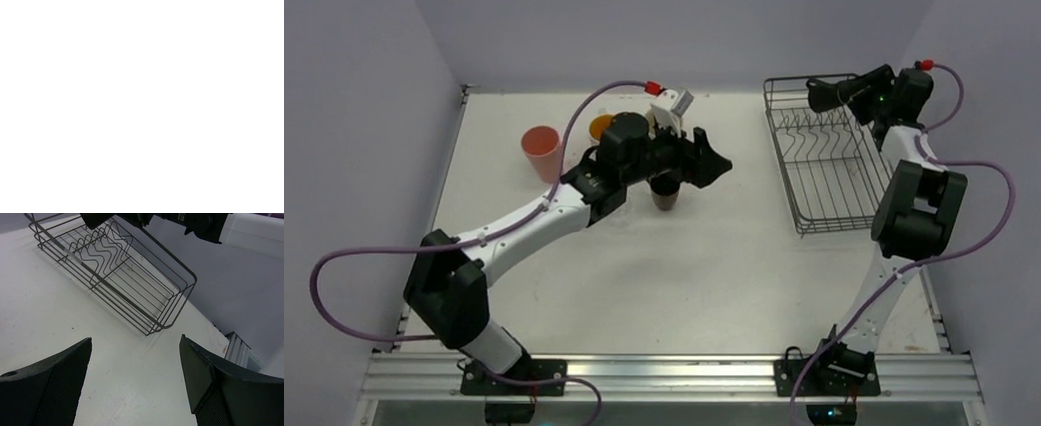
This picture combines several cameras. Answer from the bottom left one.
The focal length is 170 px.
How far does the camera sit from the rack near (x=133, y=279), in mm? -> 553 mm
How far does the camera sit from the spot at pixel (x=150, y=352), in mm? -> 469 mm
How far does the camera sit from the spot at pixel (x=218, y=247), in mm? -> 528 mm
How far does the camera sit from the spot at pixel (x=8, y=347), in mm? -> 327 mm
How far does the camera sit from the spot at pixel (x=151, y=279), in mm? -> 594 mm
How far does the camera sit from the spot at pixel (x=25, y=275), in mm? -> 401 mm
